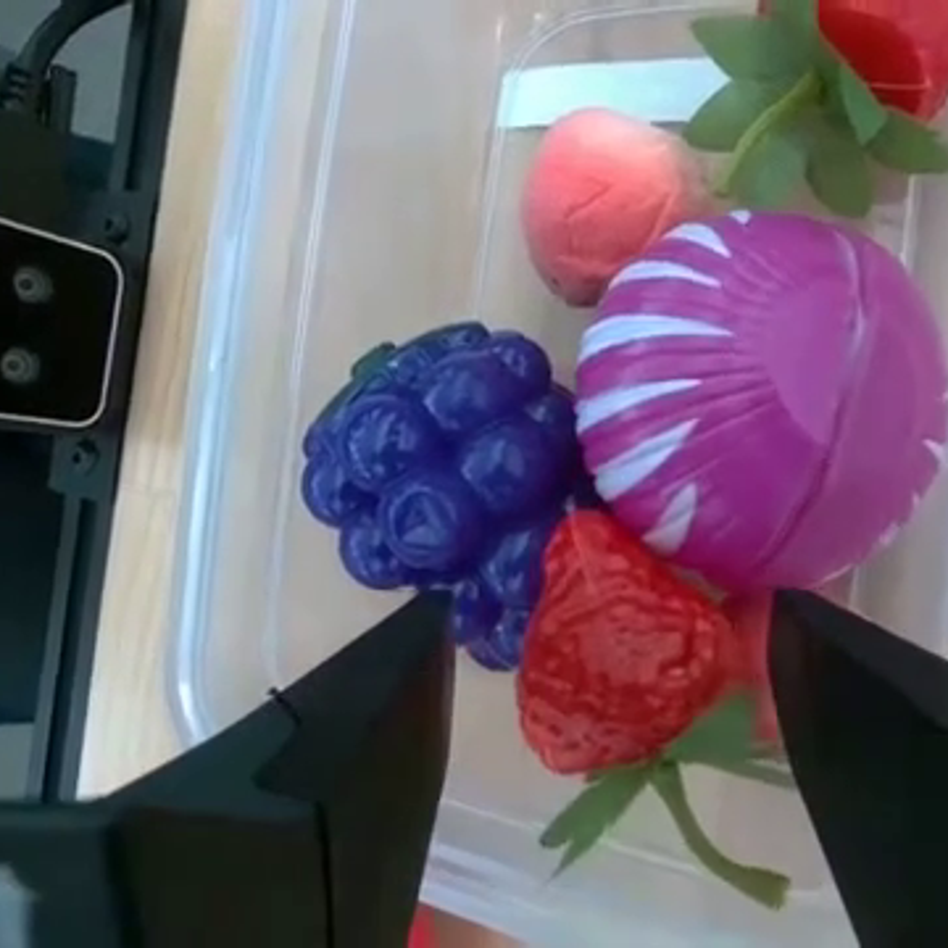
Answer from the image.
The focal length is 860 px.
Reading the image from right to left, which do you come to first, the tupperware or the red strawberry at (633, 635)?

the red strawberry

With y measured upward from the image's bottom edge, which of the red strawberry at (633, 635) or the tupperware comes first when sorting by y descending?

the tupperware

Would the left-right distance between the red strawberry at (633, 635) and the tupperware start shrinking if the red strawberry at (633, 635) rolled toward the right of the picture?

no

